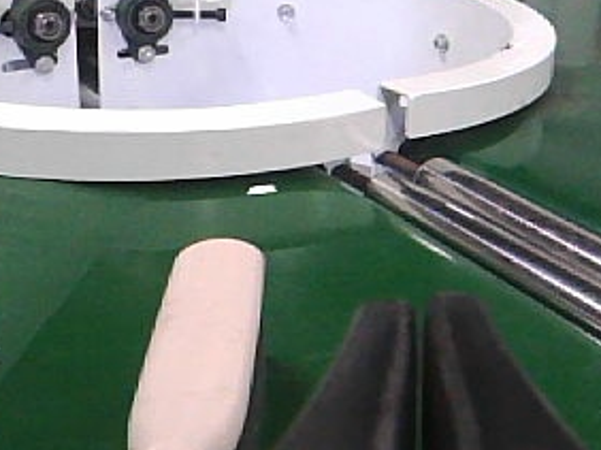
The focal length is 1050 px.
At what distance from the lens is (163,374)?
1.198 ft

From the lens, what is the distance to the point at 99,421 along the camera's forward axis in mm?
436

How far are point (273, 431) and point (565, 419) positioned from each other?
12.0 centimetres

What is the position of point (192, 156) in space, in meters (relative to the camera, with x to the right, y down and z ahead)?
(-0.064, -0.041, 0.638)

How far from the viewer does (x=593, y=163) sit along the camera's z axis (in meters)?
0.714

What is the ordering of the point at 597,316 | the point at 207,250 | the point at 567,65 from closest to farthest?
the point at 207,250 → the point at 597,316 → the point at 567,65

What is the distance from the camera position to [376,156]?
69.2 centimetres

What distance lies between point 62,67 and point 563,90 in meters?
0.520

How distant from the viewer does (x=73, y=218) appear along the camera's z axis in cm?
60.1

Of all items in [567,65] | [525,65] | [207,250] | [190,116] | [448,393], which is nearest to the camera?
[448,393]

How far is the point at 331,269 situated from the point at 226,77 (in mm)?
642

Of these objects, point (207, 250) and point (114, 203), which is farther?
point (114, 203)

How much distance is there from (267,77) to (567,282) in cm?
66.5

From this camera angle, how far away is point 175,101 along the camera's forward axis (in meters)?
1.172

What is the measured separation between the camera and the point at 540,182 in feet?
2.243

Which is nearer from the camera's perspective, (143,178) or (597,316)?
(597,316)

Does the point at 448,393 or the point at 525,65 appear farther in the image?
the point at 525,65

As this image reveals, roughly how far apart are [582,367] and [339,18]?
0.719 m

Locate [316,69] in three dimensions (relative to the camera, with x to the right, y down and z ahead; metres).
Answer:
(0.017, -0.170, 1.142)

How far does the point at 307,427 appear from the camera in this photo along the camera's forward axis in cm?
8.9

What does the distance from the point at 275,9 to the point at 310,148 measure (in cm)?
52.3

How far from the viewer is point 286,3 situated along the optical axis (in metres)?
1.144

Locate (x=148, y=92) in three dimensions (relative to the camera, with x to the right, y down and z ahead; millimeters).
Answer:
(-165, -145, 1161)
